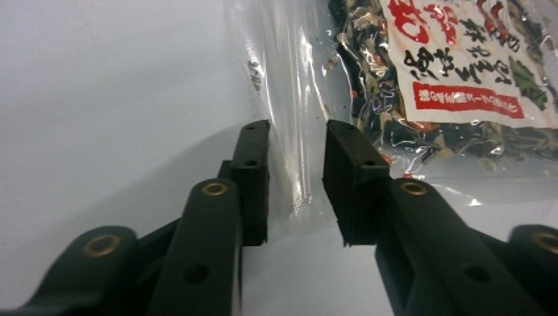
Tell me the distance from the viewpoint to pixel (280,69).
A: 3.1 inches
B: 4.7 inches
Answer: B
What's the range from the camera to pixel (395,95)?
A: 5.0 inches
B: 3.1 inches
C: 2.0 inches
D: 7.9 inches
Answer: A
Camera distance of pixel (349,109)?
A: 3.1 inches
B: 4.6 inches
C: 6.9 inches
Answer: B
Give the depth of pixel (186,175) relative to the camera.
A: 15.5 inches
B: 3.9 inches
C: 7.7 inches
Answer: B
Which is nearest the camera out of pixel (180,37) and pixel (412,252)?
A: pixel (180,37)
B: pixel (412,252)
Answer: B
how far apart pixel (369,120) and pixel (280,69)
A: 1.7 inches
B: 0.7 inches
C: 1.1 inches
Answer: A
